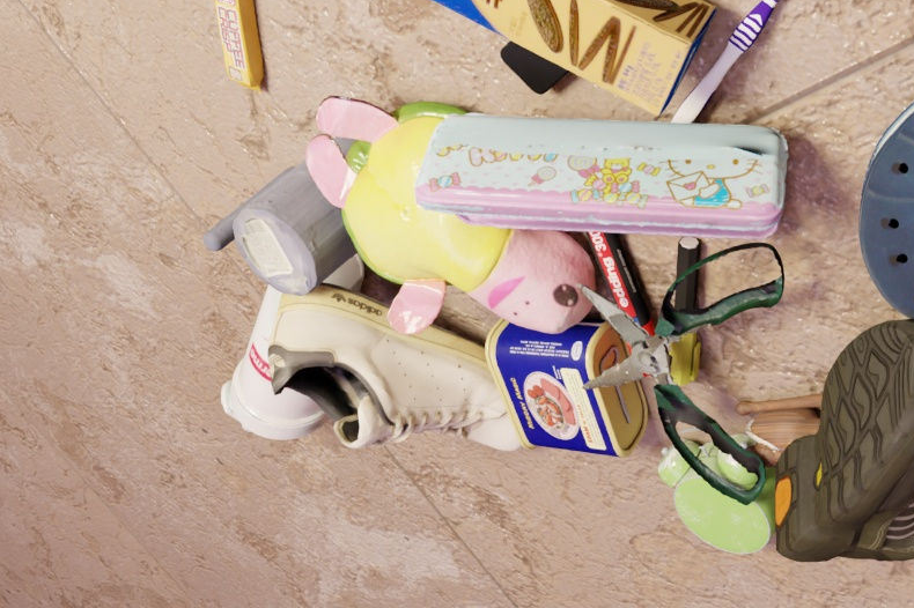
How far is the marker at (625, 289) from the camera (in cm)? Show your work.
Opposite edges: (610, 233), (647, 333)
Physical span parallel to the image plane ≈ 7.6 cm
Span in pixels = √((647 - 610)² + (333 - 233)²) = 107 px
Focal length ≈ 1060 px
Distance from the camera = focal length × physical span / span in pixels = 1060 × 7.6 / 107 = 75.3 cm
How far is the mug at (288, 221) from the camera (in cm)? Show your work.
Opposite edges: (206, 246), (305, 166)
Physical span parallel to the image plane ≈ 10.0 cm
Span in pixels = √((305 - 206)² + (246 - 166)²) = 127 px
Distance from the camera = focal length × physical span / span in pixels = 1060 × 10.0 / 127 = 83.5 cm
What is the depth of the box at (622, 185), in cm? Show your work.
Opposite edges: (418, 168), (785, 185)
Physical span parallel to the image plane ≈ 21.9 cm
Span in pixels = √((785 - 418)² + (185 - 168)²) = 367 px
Distance from the camera = focal length × physical span / span in pixels = 1060 × 21.9 / 367 = 63.3 cm
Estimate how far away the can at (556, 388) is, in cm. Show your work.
Opposite edges: (497, 385), (643, 385)
Physical span parallel to the image plane ≈ 11.2 cm
Span in pixels = 643 - 497 = 146 px
Distance from the camera = focal length × physical span / span in pixels = 1060 × 11.2 / 146 = 81.3 cm
